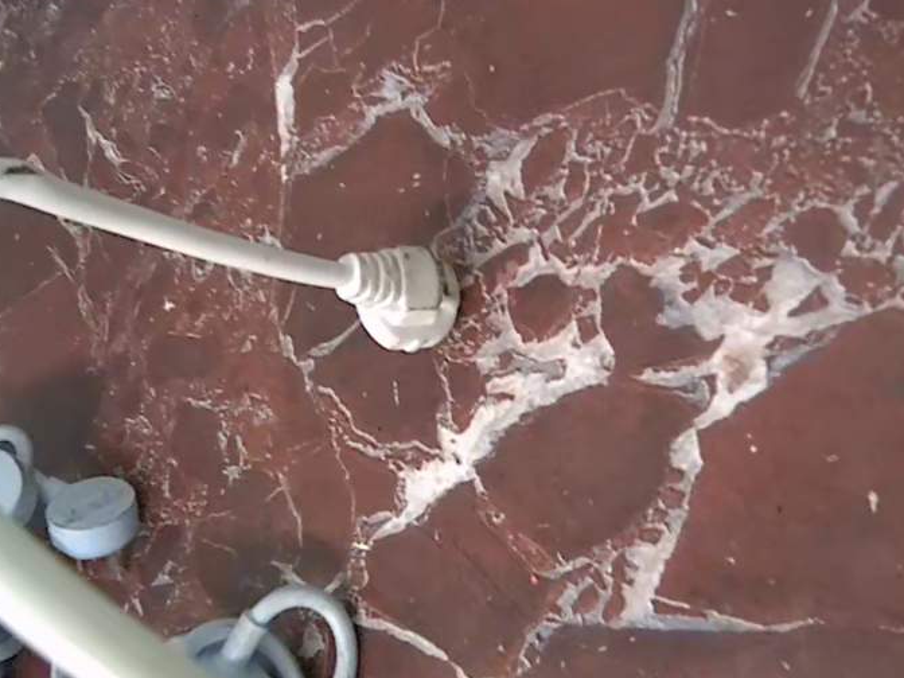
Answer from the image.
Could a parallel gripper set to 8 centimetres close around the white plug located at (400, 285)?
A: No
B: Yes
B
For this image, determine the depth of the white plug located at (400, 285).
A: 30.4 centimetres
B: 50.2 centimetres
A
